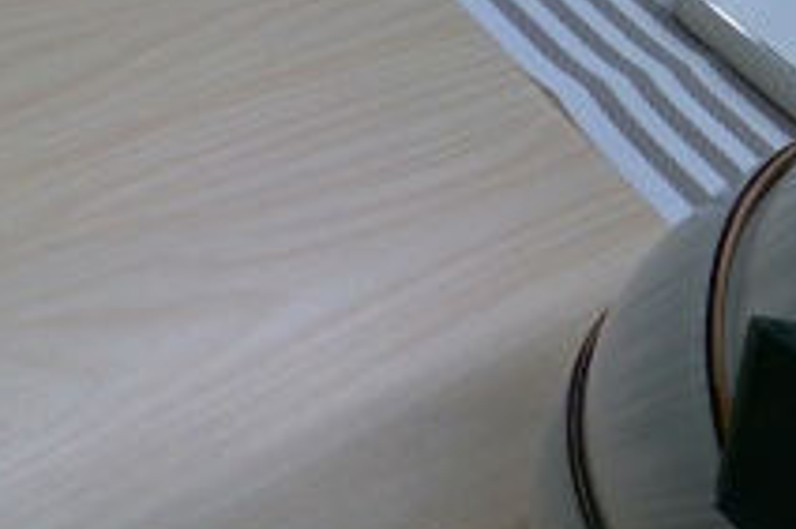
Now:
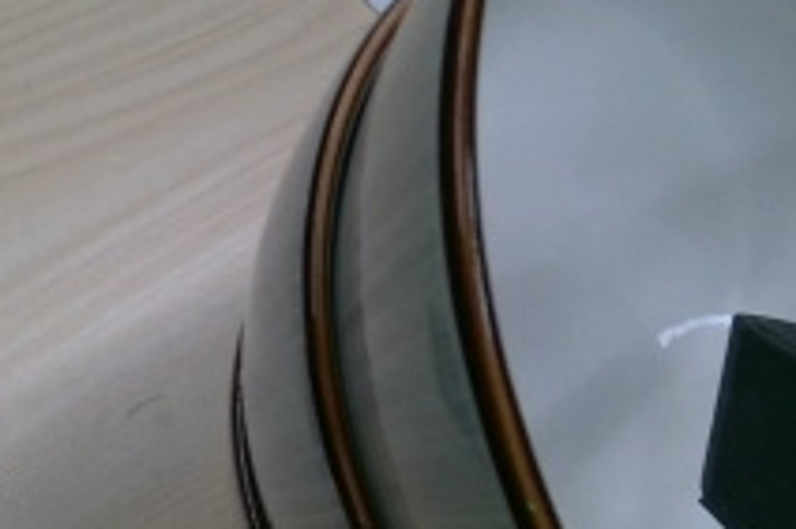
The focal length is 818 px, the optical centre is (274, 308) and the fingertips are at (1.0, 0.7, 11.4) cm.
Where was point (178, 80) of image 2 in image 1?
[428, 183]
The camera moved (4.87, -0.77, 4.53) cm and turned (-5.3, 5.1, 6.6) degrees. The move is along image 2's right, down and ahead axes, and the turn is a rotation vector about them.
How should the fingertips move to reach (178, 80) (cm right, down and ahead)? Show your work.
In image 1: (428, 183)
Lens distortion: small
Without the rotation = (428, 183) rotated by (5.3, -5.1, -6.6) degrees = (336, 93)
Disparity in x = 336 - 178 = 158 px
Pixels from centre = 336 - 274 = 62 px
Depth = (focal length * move right - pixels from centre * move ahead) / disparity = (818 * 4.87 - 62 * 4.53) / 158 = (3983.66 - 280.86) / 158 = 3702.8 / 158 = 23.4 cm
Right of the camera = (x - centre x) * depth / focal length = (178 - 274) * 23.4 / 818 = -2.7 cm
Down from the camera = (y - centre y) * depth / focal length = (80 - 308) * 23.4 / 818 = -6.5 cm
From the fingertips = (right, down, depth) - fingertips = (-2.7, -6.5, 23.4) - (1.0, 0.7, 11.4) = (-3.7, -7.2, 12.0) cm
Would closing now pinch that exact spot? no
